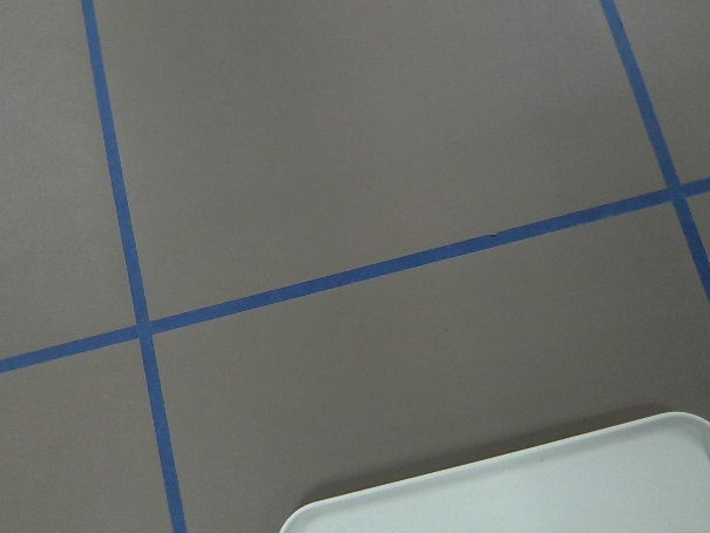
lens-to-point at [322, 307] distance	398 mm.
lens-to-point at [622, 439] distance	365 mm.
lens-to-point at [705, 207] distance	388 mm.
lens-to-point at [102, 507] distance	389 mm.
